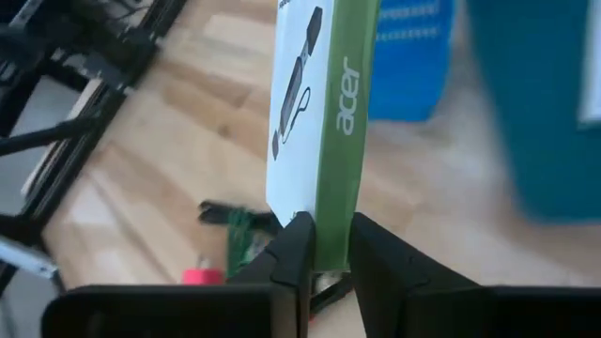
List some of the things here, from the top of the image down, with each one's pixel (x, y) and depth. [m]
- blue plastic object: [412, 49], 0.312 m
- teal container: [531, 54], 0.258 m
- black metal frame: [77, 138], 0.566 m

